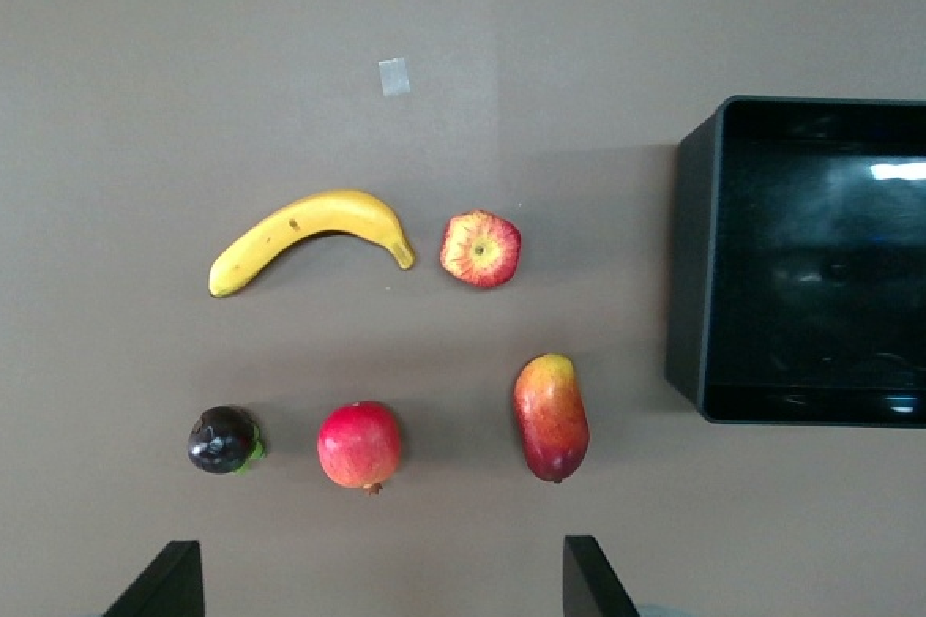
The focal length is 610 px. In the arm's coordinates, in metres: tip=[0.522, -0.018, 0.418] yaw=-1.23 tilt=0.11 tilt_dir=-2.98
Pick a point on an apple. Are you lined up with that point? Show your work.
Apple: pixel (480, 248)
Going straight down, the gripper lands at: (424, 295)
Offset right in the picture ≈ 0.049 m
Offset up in the picture ≈ 0.048 m
Picture right, in the arm's axes = (cos(yaw), sin(yaw)) = (cos(-1.23), sin(-1.23)) = (0.334, -0.942)
Picture up, in the arm's axes = (-sin(yaw), cos(yaw)) = (0.942, 0.334)
Move = offset right · picture right + offset up · picture up = 0.049 · (0.334, -0.942) + 0.048 · (0.942, 0.334) = (0.062, -0.030) m
Goal = tip + move = (0.522, -0.018) + (0.062, -0.030) = (0.584, -0.048) m
Length of the move = √(0.062² + (-0.030)²) = 0.069 m
Lined up (within 0.02 m)? 0.069 ≥ 0.02, so no
